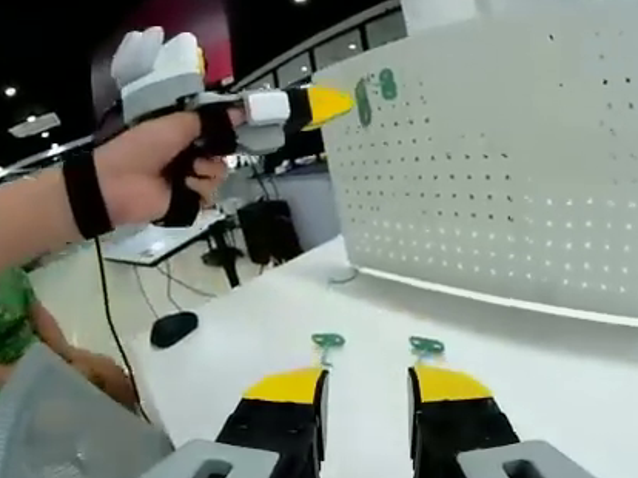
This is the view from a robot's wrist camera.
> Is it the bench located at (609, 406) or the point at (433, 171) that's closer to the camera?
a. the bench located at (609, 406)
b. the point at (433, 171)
a.
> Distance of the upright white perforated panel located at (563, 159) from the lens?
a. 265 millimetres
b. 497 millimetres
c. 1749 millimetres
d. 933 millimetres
a.
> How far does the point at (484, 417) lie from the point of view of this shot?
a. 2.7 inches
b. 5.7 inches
a.
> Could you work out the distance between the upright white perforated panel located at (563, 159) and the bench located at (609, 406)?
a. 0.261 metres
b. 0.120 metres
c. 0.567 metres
a.
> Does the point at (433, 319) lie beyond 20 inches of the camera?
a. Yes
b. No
b.
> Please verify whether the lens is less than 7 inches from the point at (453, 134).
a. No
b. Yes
a.
